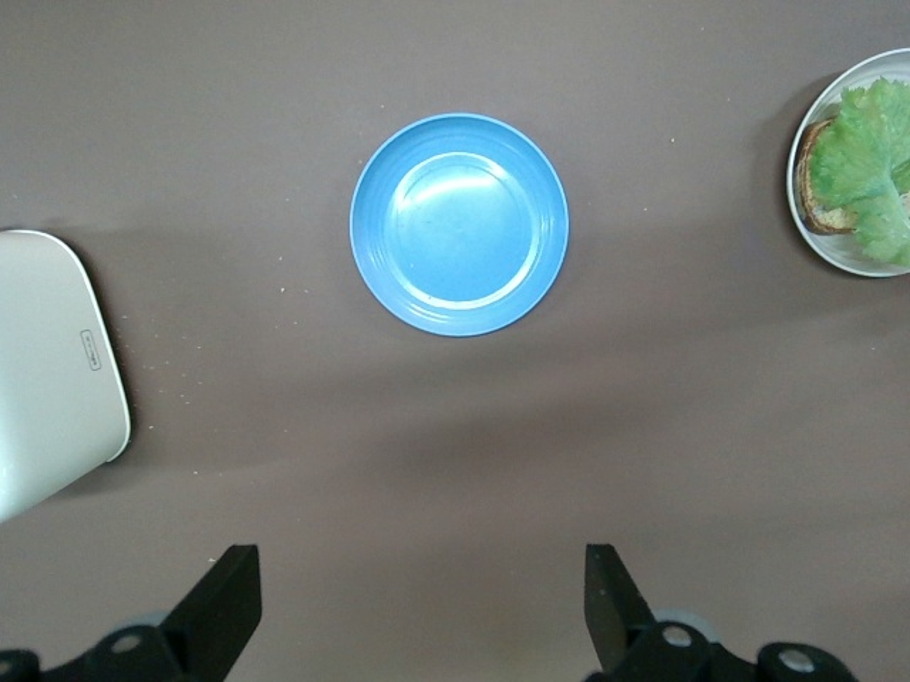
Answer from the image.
[request] Looking at the picture, what's the actual width of the blue plate? Answer in inches.
[reply] 7.8
[request] If I drew a straight line from the lettuce at column 860, row 155 to the blue plate at column 459, row 212, how long would it be? Answer in inches.
[reply] 13.9
